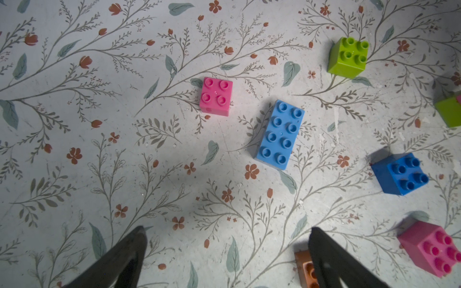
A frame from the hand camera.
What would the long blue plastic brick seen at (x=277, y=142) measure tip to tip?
6.4 centimeters
